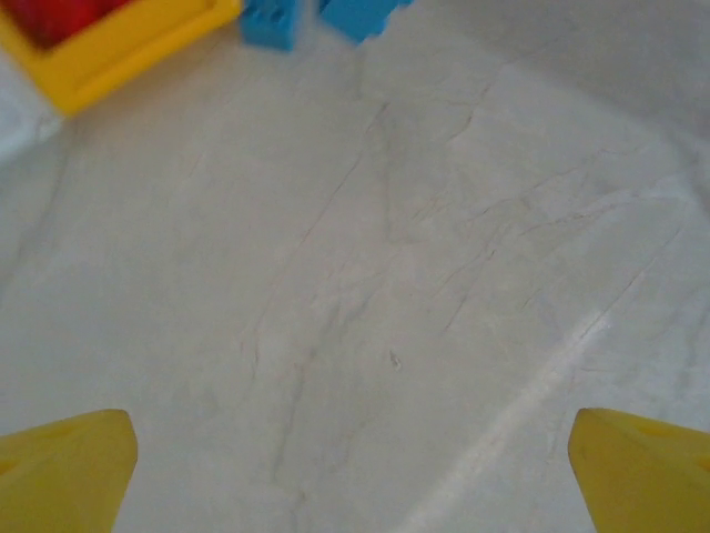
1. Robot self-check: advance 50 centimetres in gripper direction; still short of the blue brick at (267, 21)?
no
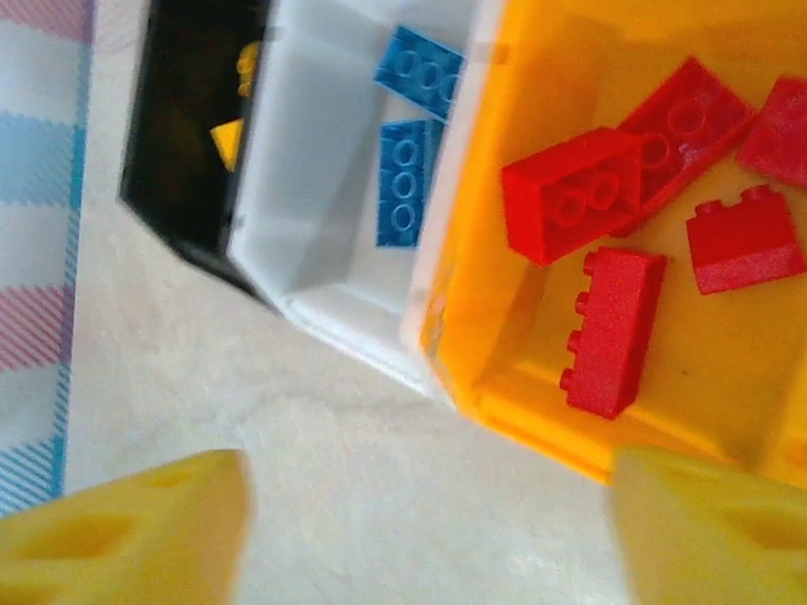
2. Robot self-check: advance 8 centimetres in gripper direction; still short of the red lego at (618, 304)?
yes
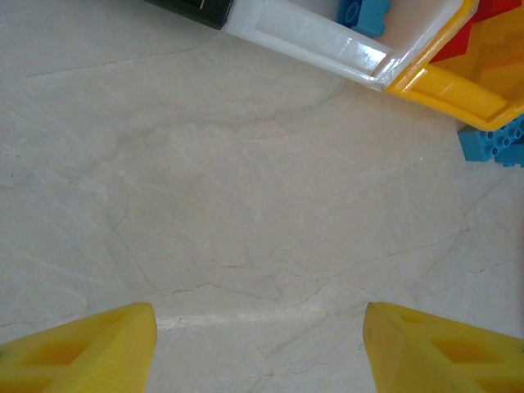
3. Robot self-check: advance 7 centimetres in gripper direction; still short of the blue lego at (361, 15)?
yes
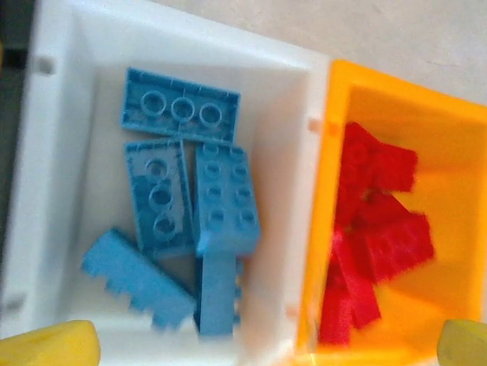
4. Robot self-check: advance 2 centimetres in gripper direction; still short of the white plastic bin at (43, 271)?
yes
